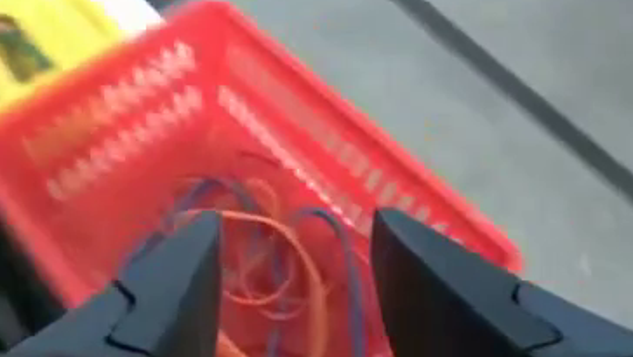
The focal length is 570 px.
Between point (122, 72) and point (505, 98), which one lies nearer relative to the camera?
point (122, 72)

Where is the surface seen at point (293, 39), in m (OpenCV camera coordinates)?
(-0.068, -0.391, 1.574)

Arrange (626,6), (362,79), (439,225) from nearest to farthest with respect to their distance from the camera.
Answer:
(439,225) → (362,79) → (626,6)

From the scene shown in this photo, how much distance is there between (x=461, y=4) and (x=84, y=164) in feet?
5.598

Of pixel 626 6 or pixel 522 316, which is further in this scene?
pixel 626 6

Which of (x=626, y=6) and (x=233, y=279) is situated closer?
(x=233, y=279)

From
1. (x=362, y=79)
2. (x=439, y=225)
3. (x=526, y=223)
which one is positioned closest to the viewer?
(x=439, y=225)

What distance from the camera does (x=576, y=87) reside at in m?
1.655

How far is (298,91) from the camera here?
0.214m

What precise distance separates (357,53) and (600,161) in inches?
27.18

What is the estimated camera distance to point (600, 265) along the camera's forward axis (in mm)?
1401

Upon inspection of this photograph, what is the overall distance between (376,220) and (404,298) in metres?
0.021

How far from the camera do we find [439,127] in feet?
4.941

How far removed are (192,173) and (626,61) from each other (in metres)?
1.812

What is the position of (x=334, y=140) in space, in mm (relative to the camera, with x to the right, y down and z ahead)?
(6, -14, 213)

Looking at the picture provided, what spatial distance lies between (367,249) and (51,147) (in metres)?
0.120

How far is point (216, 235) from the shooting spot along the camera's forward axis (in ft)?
0.312

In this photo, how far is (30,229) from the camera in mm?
160

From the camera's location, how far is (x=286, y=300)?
21.0cm

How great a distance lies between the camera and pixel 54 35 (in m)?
0.228

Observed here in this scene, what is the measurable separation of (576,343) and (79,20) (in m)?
0.213

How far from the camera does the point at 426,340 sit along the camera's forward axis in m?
0.086

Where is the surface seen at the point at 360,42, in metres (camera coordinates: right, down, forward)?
(0.122, -0.384, 1.606)
